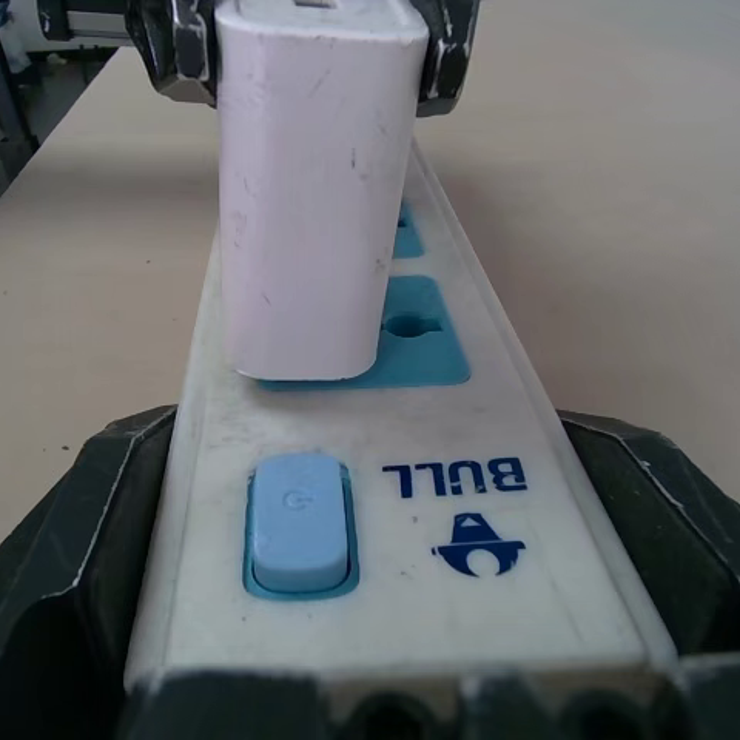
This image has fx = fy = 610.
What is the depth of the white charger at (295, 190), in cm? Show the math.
Actual size ≈ 2.3 cm
Edge pixels: (219, 190), (403, 190)
Size in pixels = 403 − 219 = 184 px
Distance = focal length × actual size / size in pixels = 610 × 2.3 / 184 = 7.6 cm
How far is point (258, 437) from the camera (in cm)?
8.4
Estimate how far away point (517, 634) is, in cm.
6.2
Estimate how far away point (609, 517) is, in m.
0.077
